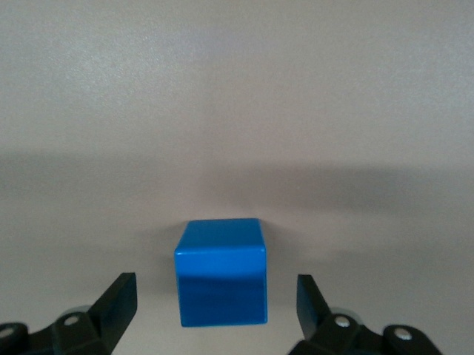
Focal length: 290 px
How far the fingers are from the blue cube? Reply in plain English. Answer: 0.8 centimeters in a straight line.
